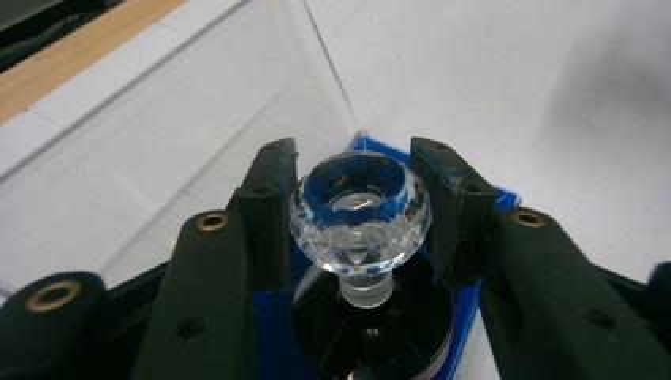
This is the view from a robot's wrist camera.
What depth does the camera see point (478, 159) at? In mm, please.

Roughly 192 millimeters.

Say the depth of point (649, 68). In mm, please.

Roughly 227 millimeters.

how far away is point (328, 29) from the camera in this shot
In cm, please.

Roughly 27.3 centimeters.

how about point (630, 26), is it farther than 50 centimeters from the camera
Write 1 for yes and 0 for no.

0

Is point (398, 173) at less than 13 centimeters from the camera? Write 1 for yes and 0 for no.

1

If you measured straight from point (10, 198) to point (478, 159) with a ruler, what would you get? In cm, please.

Roughly 26.4 centimeters.

